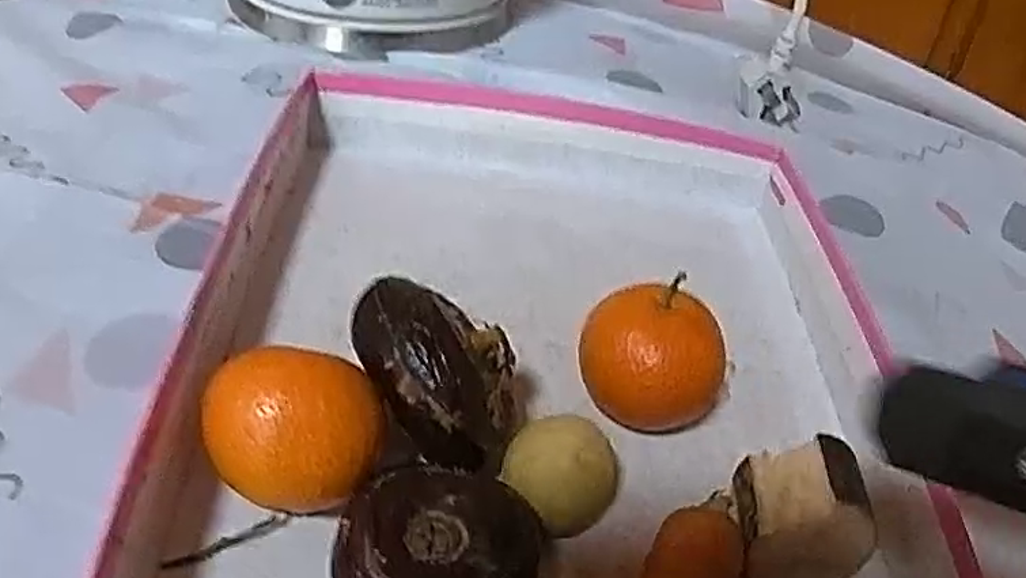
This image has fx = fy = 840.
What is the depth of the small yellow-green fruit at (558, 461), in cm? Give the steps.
Real size ≈ 2.8 cm
Endpoints: (526, 423), (604, 516)
Size in the image = sqrt((604 - 526)^2 + (516 - 423)^2) = 121 px
Distance from the camera = focal length * real size / size in the image = 840 * 2.8 / 121 = 19.4 cm
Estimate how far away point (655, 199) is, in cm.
31.0
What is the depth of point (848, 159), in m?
0.36
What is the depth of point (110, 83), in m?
0.33
